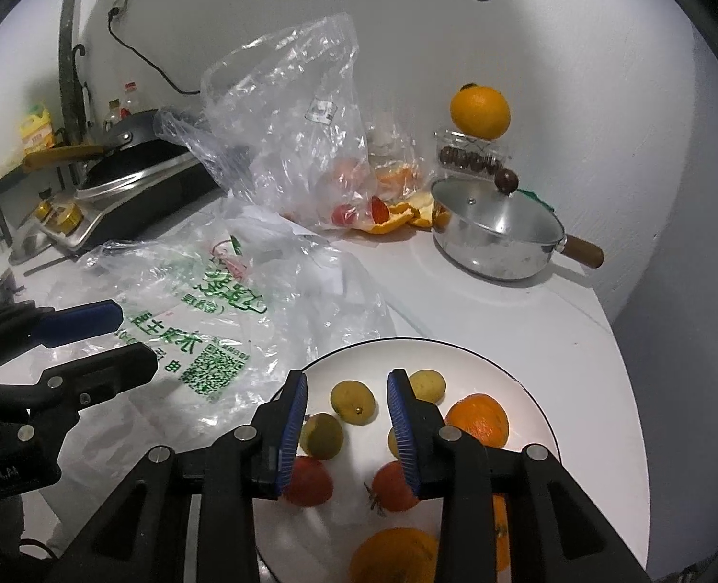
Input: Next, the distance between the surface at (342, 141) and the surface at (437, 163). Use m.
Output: I get 0.20 metres.
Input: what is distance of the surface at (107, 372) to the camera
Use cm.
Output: Roughly 8 centimetres.
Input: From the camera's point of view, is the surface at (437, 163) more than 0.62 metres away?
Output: No
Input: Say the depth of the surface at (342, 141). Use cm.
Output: 30 centimetres or so.
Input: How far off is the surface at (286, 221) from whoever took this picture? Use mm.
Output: Estimated at 257 millimetres.
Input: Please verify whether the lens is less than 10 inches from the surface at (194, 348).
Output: Yes
